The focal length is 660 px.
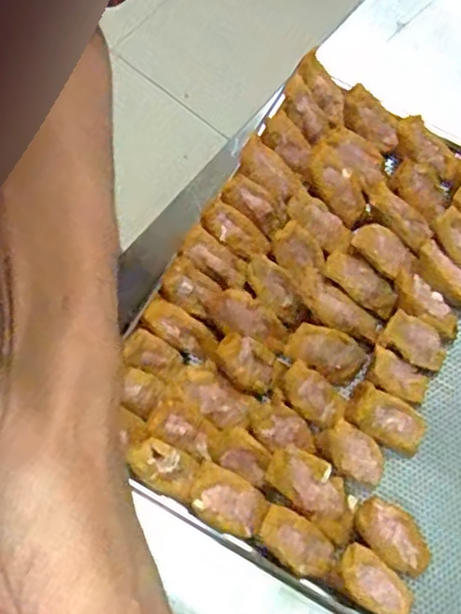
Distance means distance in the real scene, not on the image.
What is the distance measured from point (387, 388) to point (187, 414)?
0.168m

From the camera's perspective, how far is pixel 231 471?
1.791ft

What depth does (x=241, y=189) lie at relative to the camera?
1.945 feet

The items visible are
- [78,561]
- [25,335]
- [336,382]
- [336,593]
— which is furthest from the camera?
[336,382]

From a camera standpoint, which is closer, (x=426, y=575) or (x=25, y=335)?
(x=25, y=335)

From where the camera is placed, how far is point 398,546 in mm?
534

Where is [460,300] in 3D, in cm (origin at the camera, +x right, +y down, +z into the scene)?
(21.5, -0.6, 60.0)

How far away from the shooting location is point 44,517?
0.212 m

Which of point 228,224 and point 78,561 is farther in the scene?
point 228,224

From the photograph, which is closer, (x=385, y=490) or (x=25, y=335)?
(x=25, y=335)

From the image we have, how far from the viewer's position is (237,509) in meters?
0.544

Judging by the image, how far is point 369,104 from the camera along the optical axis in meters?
0.607

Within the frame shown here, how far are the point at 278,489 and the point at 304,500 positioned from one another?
0.076ft

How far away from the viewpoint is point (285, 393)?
550 millimetres

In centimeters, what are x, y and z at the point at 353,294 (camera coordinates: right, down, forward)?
(10.9, -1.2, 57.7)

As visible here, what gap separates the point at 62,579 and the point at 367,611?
390 mm

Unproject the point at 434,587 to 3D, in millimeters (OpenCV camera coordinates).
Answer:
(168, 225, 560)

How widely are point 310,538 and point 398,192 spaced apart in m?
0.304

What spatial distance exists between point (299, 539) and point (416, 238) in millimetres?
271

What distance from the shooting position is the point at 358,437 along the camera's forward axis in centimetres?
55.0

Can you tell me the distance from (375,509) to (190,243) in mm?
259

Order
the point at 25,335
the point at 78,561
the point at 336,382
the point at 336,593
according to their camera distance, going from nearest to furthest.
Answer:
the point at 78,561, the point at 25,335, the point at 336,593, the point at 336,382

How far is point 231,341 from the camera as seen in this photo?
1.808 ft
